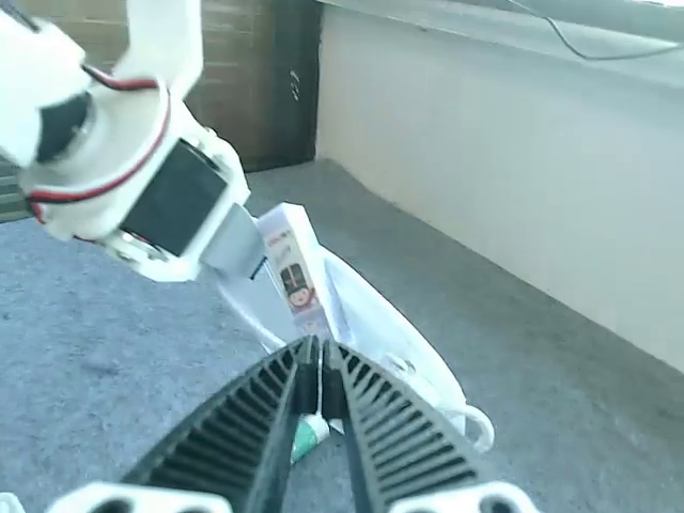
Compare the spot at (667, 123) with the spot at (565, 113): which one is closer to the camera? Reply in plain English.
I'd say the spot at (667, 123).

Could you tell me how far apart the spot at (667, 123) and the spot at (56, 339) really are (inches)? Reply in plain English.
approx 22.0 in

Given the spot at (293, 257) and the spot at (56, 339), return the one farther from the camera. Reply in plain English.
That would be the spot at (56, 339).

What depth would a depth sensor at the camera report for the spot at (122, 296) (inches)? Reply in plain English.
Approximately 18.9 in.

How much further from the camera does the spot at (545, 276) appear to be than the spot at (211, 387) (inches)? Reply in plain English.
by 6.3 in

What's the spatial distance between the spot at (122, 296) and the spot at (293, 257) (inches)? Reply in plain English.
14.2 in or so.

